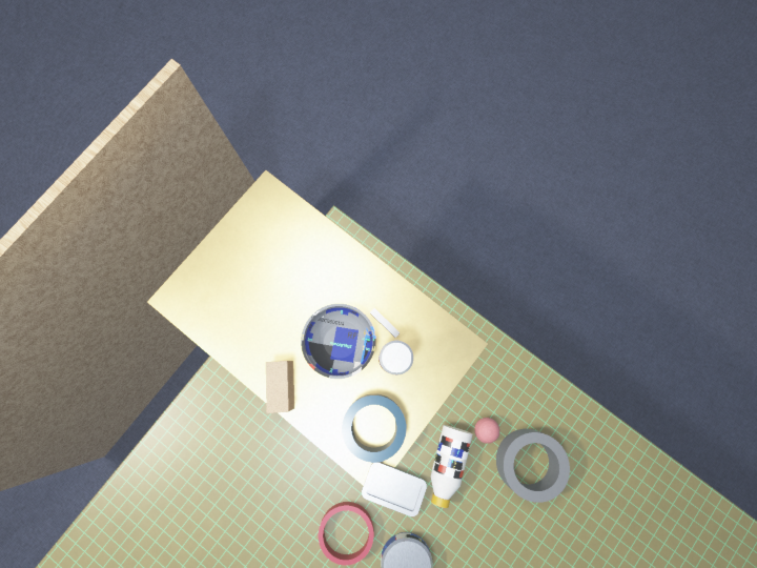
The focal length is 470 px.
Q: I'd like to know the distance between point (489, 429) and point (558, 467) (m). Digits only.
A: 0.127
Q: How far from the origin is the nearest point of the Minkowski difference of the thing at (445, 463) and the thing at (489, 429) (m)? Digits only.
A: 0.006
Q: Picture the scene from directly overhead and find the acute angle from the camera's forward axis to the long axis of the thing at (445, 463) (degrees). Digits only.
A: 13
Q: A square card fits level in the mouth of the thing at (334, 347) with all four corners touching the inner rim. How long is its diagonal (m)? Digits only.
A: 0.121
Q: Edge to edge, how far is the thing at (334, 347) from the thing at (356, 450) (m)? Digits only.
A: 0.039
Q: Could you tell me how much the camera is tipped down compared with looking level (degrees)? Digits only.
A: 80
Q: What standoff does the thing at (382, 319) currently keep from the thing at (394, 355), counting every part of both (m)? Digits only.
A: 0.011
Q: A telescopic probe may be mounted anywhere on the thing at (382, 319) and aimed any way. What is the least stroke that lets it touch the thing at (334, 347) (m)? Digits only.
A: 0.014
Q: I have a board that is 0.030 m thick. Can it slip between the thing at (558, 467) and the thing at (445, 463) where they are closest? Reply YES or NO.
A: YES
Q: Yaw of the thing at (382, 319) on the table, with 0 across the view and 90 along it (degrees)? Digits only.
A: 44
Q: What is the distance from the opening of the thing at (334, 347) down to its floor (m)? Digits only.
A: 0.039
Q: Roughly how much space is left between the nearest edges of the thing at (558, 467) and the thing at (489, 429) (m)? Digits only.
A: 0.015
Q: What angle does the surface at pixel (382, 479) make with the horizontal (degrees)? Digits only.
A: 0
